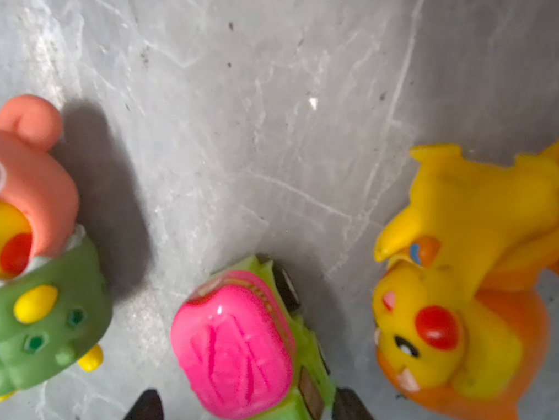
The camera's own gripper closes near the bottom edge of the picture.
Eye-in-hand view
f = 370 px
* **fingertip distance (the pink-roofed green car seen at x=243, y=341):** 2.5 cm
